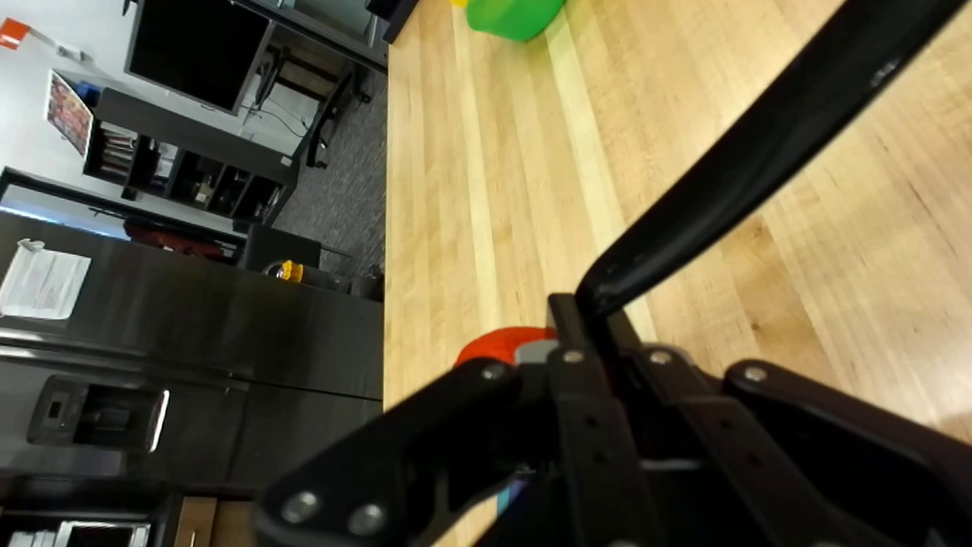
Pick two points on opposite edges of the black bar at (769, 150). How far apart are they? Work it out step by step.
Actual size ≈ 1.3 cm
Edge pixels: (737, 120), (793, 174)
Size in the image = sqrt((793 - 737)^2 + (174 - 120)^2) = 78 px
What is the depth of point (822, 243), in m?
0.256
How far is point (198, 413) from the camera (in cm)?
217.2
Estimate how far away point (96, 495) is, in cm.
206.8
